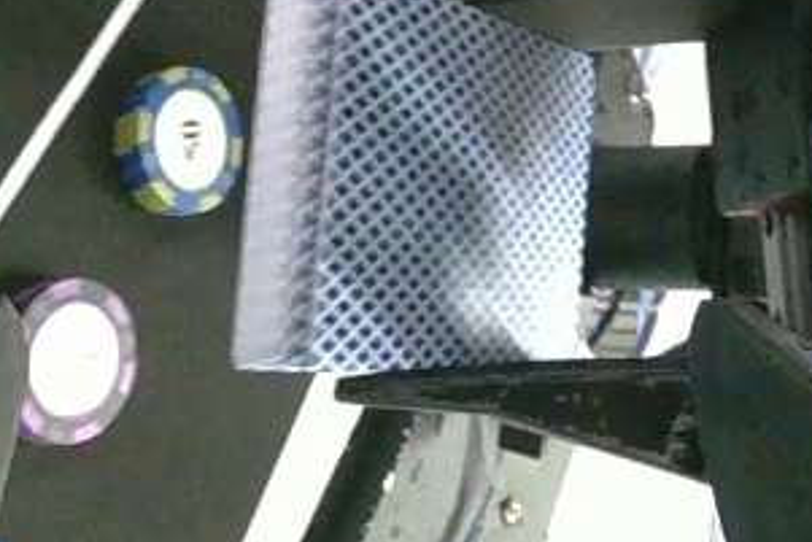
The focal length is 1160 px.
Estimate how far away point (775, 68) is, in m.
0.202
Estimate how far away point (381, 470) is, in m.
0.404
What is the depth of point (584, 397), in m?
0.185
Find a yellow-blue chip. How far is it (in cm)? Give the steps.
Position in the image: (176, 138)
Edges: (179, 66), (179, 214)
Span in the image = 214 − 66 = 148 px
Actual span ≈ 4.0 cm
Distance from the camera = focal length × actual span / span in the image = 1160 × 4.0 / 148 = 31.4 cm
